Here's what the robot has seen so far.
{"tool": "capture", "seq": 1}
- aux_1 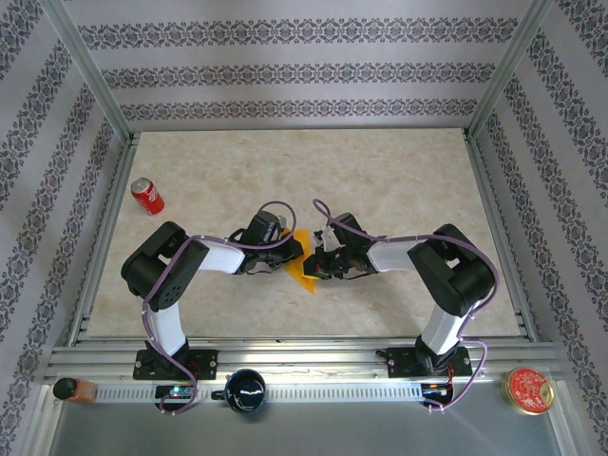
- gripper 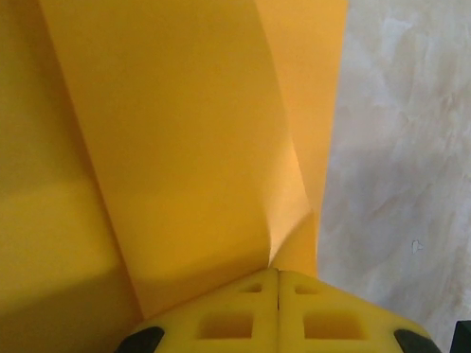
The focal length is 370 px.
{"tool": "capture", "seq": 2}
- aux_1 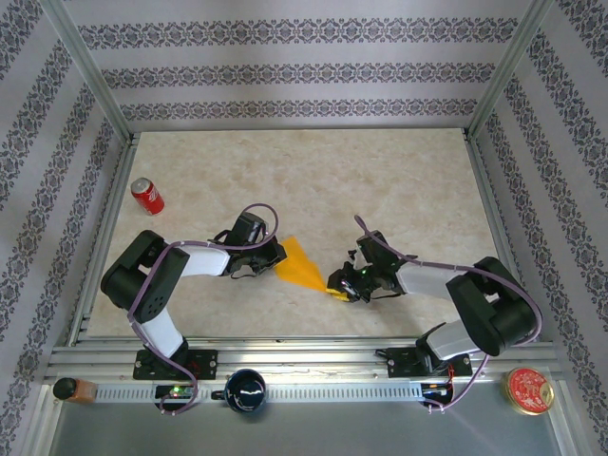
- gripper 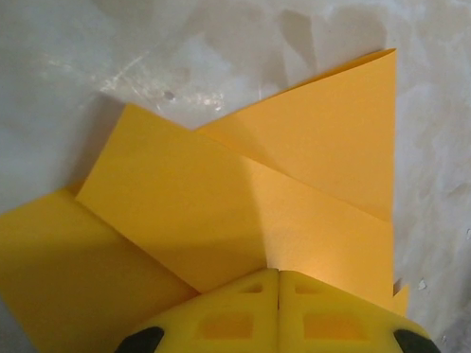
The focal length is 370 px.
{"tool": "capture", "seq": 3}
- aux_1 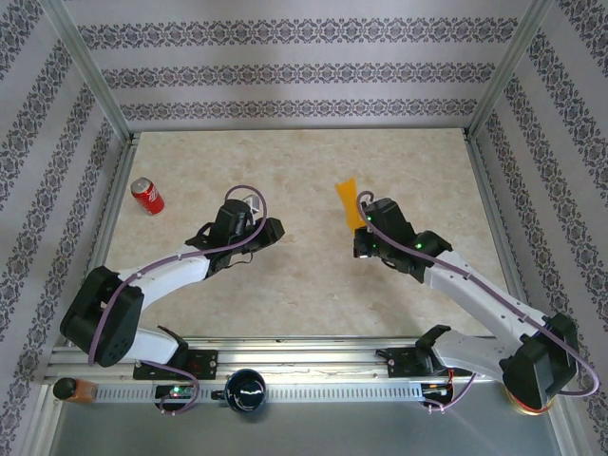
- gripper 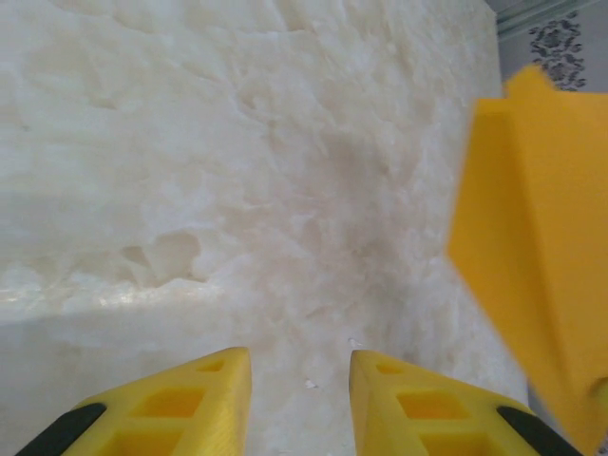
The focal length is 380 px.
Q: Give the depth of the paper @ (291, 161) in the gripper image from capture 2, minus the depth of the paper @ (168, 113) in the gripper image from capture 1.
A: 2.1 cm
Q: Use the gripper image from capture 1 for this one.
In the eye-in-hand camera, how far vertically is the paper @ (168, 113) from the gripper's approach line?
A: 5.0 cm up
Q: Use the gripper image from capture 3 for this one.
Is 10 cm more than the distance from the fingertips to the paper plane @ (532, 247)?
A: no
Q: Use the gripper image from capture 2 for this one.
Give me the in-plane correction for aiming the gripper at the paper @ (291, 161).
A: 0.3 cm right / 3.3 cm up
